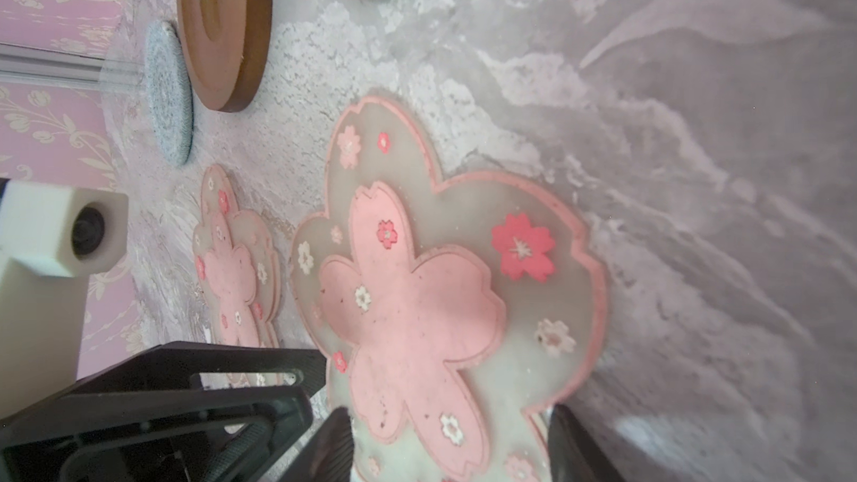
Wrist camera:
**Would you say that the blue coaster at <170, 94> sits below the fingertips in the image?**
No.

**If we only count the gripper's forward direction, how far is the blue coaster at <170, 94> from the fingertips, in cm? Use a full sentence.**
Only counting the approach direction, the blue coaster at <170, 94> is forward of the fingertip plane by 23 cm.

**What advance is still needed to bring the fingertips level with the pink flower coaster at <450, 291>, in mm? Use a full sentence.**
To be level with the pink flower coaster at <450, 291>, the gripper must still advance 33 mm.

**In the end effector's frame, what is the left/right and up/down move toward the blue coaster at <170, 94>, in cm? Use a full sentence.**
Move the gripper 21 cm to the left and 5 cm up.

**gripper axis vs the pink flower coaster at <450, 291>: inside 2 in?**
yes

